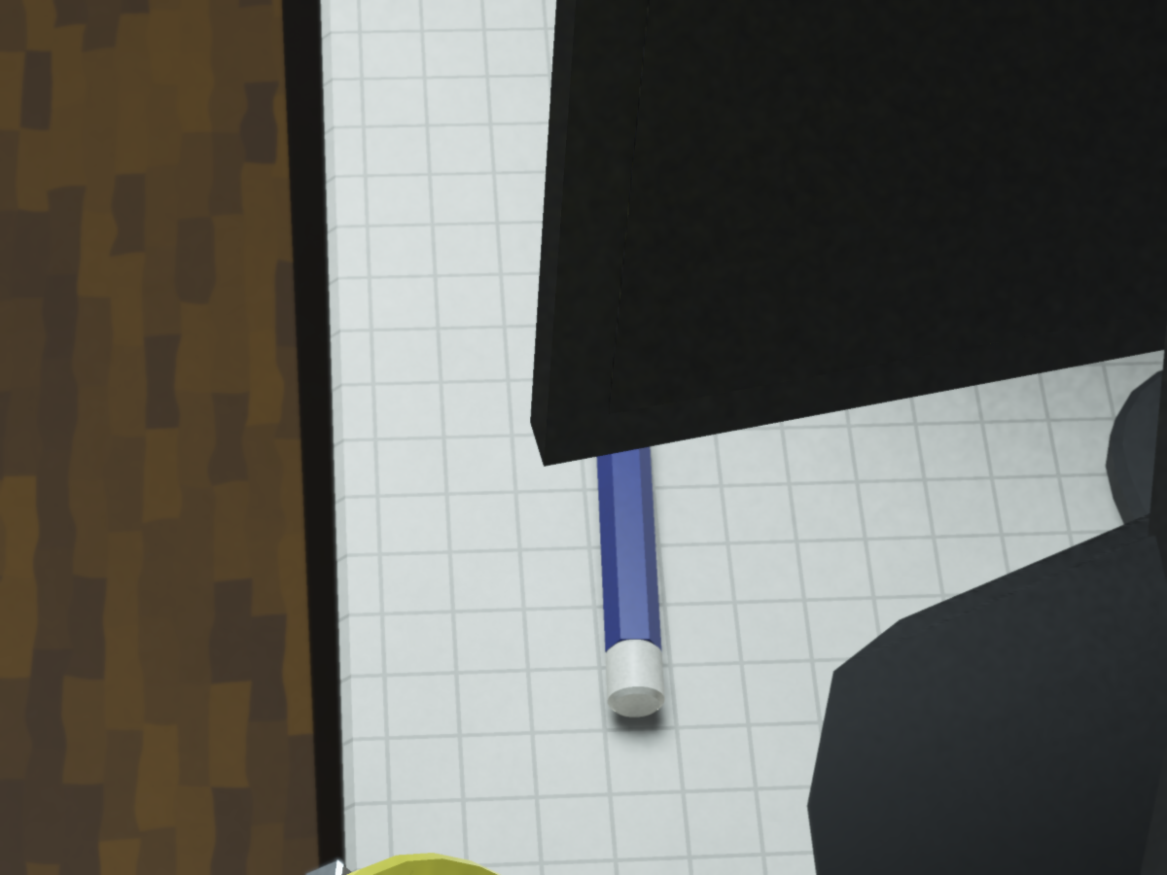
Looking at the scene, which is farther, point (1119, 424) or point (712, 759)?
point (1119, 424)

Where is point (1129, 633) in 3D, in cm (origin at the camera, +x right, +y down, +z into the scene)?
(4.6, 1.6, 26.2)

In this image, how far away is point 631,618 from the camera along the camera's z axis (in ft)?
1.960

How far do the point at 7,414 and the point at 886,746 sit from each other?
1.534m

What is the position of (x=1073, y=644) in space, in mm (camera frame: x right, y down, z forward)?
(42, 18, 266)

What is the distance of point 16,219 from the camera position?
184.4 centimetres

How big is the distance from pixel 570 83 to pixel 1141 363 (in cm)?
29.8

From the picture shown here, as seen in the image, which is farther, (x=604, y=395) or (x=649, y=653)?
(x=649, y=653)

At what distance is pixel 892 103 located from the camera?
15.70 inches

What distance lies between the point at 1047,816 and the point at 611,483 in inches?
14.25

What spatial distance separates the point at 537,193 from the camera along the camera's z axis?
26.37 inches

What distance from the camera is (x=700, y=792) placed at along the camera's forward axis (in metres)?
0.588

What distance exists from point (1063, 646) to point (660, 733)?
1.089 feet

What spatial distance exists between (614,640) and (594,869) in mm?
46

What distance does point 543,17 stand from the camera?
0.699 m

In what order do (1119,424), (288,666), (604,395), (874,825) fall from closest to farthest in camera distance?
(874,825) → (604,395) → (1119,424) → (288,666)

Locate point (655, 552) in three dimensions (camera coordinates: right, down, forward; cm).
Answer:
(1.4, 2.3, 61.2)

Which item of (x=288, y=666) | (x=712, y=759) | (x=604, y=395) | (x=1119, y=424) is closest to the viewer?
(x=604, y=395)

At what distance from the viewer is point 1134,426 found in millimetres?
630

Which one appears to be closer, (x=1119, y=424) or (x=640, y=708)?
(x=640, y=708)

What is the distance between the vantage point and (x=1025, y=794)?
0.258 metres

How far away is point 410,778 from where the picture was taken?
1.925 ft

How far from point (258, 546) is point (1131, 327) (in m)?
1.292
